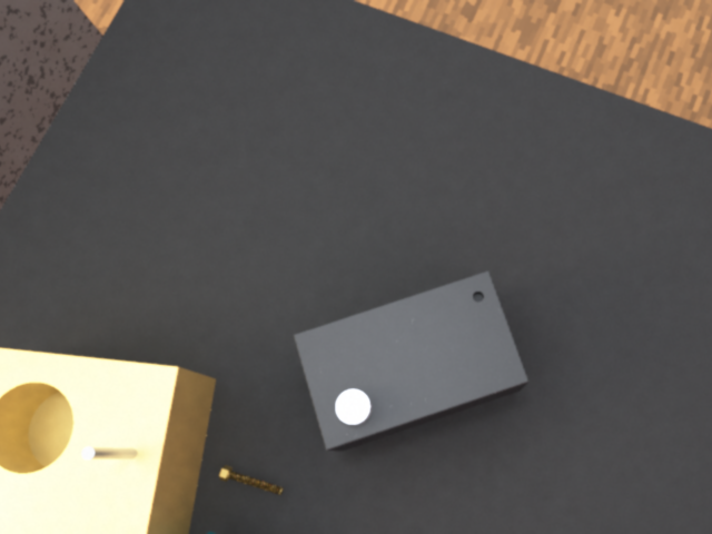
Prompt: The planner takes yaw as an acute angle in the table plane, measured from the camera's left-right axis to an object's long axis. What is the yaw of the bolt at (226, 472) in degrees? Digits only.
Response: 18

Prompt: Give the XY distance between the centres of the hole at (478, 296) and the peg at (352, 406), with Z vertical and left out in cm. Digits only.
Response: 9.1

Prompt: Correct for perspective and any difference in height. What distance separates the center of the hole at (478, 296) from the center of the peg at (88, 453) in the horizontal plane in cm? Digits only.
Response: 20.3

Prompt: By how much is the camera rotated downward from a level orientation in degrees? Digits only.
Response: 74

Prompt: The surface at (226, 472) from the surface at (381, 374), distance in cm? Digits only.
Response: 12.3

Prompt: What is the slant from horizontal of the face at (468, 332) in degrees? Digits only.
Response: 0

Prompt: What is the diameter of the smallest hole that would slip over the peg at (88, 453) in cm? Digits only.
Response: 0.6

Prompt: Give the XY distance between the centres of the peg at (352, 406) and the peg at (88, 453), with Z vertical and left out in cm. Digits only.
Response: 12.0

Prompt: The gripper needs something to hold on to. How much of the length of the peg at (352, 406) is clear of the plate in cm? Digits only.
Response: 1.0

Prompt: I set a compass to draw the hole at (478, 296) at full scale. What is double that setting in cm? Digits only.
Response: 0.6

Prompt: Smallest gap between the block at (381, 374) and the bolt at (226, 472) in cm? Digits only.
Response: 4.1

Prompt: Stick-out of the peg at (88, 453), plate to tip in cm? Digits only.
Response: 4.9

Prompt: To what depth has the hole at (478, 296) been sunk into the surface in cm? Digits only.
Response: 0.7

